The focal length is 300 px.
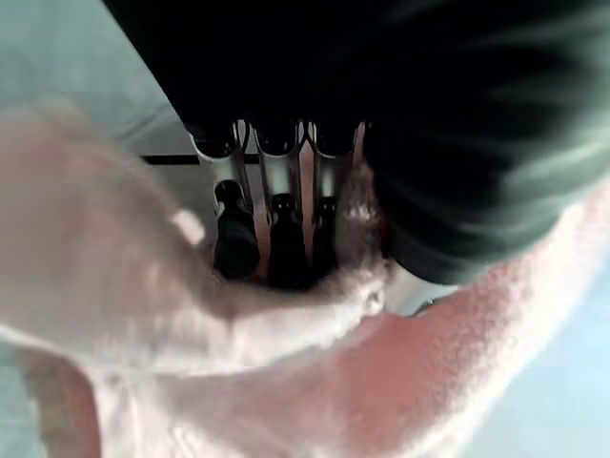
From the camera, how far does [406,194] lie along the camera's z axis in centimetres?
9.1

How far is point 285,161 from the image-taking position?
13.7 centimetres

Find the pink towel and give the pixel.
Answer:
(143, 286)

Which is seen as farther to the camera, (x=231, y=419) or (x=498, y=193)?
(x=231, y=419)

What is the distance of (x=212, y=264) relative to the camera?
16.5 centimetres

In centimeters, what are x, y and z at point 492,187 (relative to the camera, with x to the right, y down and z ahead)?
(4.5, -1.5, 7.5)

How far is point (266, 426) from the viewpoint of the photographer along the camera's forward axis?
0.208 meters

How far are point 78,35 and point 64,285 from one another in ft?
0.508

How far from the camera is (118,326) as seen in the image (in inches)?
6.13

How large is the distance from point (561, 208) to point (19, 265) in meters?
0.235

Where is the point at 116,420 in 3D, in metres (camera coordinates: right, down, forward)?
(-0.131, 0.117, 0.201)

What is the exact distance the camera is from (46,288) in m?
0.159

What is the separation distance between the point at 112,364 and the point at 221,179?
113mm

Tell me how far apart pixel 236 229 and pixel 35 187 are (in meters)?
0.131

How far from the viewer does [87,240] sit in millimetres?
167

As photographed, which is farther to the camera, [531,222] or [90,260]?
[90,260]

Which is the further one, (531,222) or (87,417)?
(87,417)

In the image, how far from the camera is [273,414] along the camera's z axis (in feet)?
0.682
